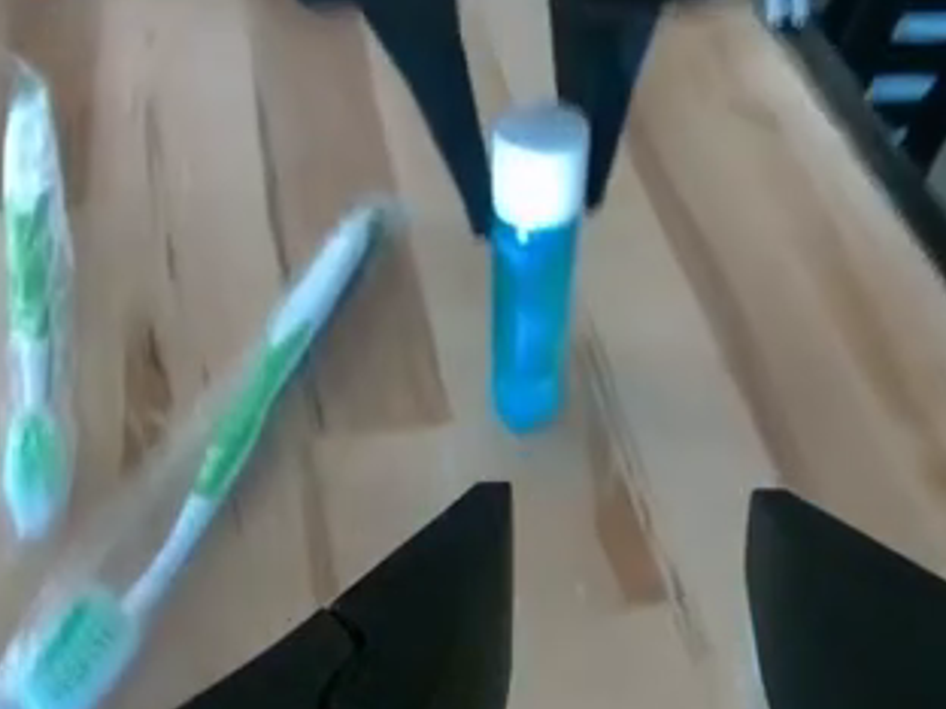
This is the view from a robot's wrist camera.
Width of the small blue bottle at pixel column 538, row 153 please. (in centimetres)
2.0 centimetres.
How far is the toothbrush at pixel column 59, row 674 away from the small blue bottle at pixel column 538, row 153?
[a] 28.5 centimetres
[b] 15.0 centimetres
b
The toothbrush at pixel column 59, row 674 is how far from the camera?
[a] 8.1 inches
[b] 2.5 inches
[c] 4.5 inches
a
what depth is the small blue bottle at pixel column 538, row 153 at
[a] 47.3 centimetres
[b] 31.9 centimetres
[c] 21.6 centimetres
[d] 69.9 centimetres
c
